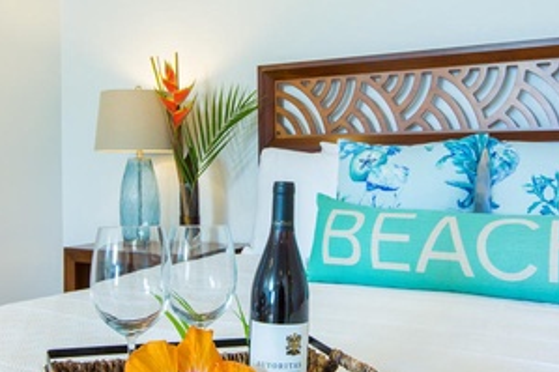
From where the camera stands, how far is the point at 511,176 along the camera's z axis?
5.75ft

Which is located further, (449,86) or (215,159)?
(215,159)

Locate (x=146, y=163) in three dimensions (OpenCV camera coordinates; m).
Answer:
(-0.57, -0.10, 2.66)

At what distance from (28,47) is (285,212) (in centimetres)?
270

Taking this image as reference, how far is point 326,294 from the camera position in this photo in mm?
1578

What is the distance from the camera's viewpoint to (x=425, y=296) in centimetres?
154

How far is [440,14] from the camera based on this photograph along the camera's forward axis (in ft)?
7.73

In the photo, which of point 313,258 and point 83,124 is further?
point 83,124

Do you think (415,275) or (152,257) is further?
(415,275)

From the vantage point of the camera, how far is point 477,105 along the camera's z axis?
2211mm

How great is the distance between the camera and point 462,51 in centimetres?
221

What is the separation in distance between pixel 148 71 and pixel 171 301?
2.29 m

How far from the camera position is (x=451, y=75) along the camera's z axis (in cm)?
225

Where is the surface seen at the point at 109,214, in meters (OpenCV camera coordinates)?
(-0.86, 0.14, 3.12)

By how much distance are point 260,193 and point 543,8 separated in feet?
3.91

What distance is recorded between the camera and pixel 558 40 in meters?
2.03

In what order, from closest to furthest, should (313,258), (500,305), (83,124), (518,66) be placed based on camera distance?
(500,305) < (313,258) < (518,66) < (83,124)

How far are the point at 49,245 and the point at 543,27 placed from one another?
8.21ft

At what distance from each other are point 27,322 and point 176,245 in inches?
20.0

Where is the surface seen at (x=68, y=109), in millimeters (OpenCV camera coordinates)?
(-1110, -403, 3220)

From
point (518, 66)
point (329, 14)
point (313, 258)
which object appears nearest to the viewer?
point (313, 258)

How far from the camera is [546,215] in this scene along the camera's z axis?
1.57m

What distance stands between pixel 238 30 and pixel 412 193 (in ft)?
4.27
